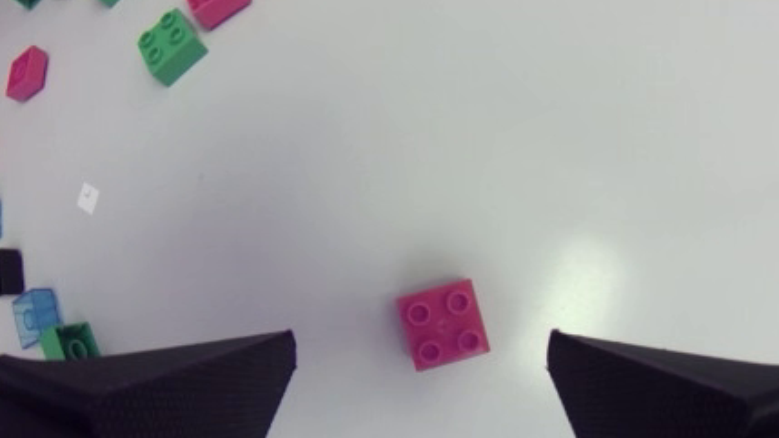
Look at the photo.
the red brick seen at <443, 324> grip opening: 3 cm
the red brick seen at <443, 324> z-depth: 16 cm
